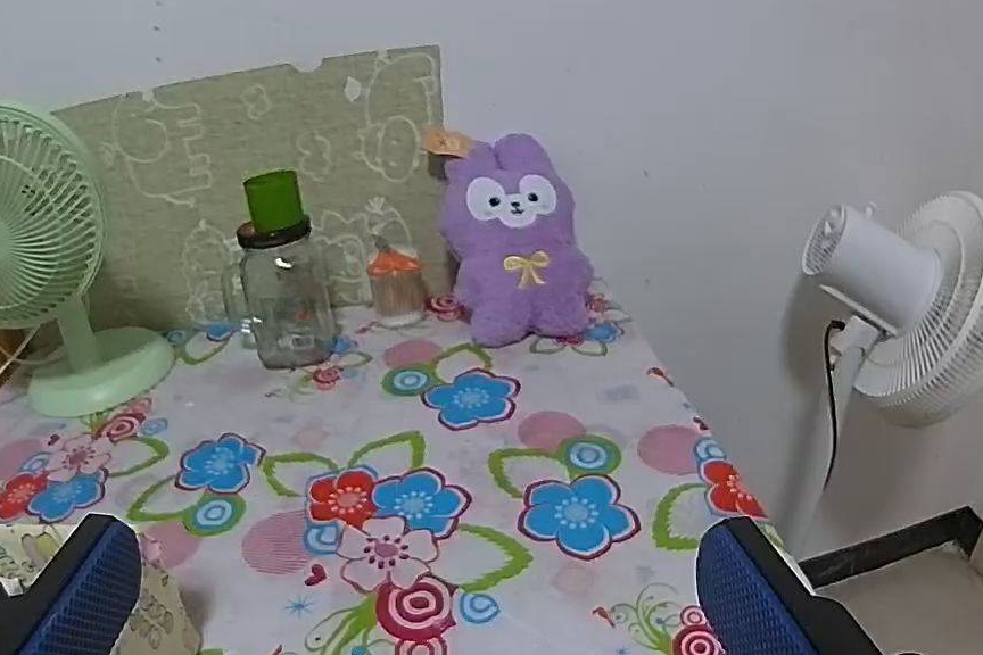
If a curtain were drawn across the photo starting from the right edge, would the white fan be hidden before the centre is? -> Yes
After turning the image a quarter turn counterclockwise, would the white fan sit above or below the purple plush rabbit? -> Above
